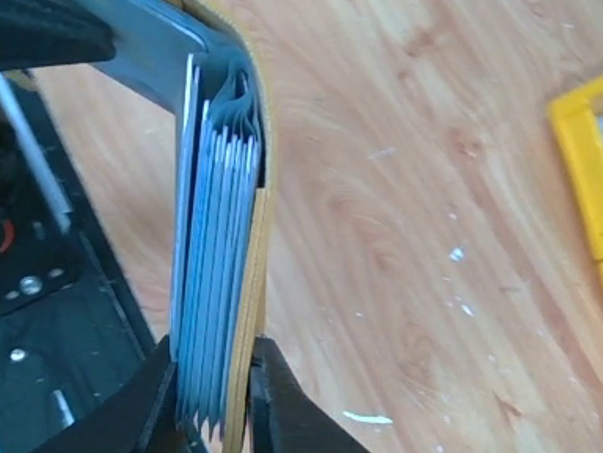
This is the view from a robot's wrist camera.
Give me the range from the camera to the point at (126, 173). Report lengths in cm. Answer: 50.1 centimeters
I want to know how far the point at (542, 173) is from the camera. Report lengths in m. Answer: 0.526 meters
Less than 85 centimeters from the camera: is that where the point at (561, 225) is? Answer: Yep
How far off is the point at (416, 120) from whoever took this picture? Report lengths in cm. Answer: 52.8 centimeters
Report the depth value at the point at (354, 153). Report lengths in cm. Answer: 51.8 centimeters
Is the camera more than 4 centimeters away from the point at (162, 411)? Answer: Yep
